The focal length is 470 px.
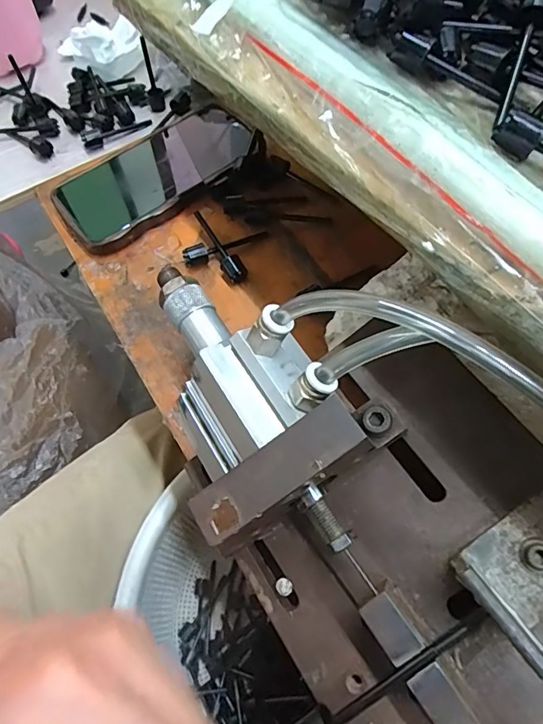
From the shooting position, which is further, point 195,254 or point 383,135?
point 195,254

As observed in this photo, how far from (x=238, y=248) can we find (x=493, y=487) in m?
0.219

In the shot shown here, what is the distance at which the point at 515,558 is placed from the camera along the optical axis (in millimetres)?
207

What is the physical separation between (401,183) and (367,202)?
1.6cm

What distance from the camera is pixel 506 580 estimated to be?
0.206 meters

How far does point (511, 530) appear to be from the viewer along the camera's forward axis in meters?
0.209

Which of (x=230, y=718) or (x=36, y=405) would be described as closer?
(x=230, y=718)

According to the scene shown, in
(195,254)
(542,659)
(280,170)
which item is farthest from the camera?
(280,170)

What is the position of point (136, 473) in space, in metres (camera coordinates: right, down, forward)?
(-0.130, 0.105, 0.451)

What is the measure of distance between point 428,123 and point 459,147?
0.016 meters

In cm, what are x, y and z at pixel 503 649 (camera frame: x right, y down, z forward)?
(9.3, 11.6, 20.4)

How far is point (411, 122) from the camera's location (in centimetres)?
17.9

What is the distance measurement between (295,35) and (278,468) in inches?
7.59

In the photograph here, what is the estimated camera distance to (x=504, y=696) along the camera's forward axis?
201 millimetres

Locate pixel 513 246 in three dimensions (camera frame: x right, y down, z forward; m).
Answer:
(0.080, -0.039, 0.161)

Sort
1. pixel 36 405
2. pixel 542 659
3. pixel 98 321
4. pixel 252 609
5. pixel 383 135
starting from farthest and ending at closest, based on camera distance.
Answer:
pixel 98 321 → pixel 36 405 → pixel 252 609 → pixel 383 135 → pixel 542 659

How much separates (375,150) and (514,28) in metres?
0.088

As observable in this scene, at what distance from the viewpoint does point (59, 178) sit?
1.232 feet

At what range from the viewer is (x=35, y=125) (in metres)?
0.396

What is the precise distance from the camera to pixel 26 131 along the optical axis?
0.398 meters

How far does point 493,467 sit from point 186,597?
0.386 meters

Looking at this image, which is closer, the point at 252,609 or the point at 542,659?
the point at 542,659

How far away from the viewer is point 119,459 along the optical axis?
0.457 metres
